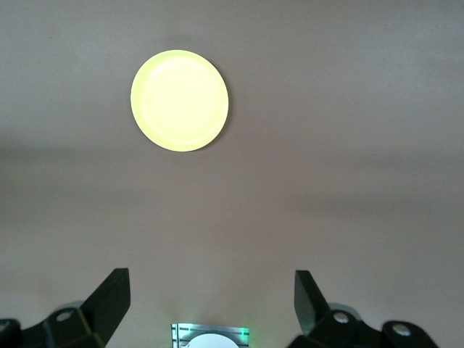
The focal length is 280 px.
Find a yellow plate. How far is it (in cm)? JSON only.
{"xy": [179, 99], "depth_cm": 53.7}
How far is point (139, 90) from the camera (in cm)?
53.0
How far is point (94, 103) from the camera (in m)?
0.553
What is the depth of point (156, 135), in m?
0.555
